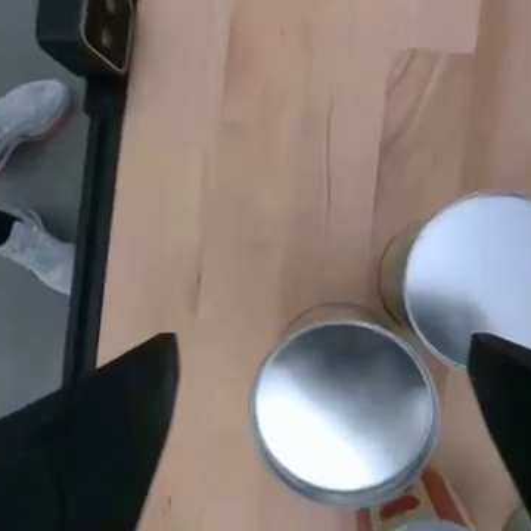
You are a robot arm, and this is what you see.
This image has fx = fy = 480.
Operator: From the wrist camera's view, on which side of the gripper, right or left, could another object sit while sharing the pale-topped can @ column 499, row 278's side?
Robot: right
Operator: Which should a helper touch first if told to work through the objects from right to left in this photo, the pale-topped can @ column 499, row 278 or the silver-topped can @ column 344, row 401?
Robot: the pale-topped can
Operator: Scanning this photo from bottom to top, which do you reach first, the pale-topped can @ column 499, row 278 or the silver-topped can @ column 344, row 401?
Robot: the silver-topped can
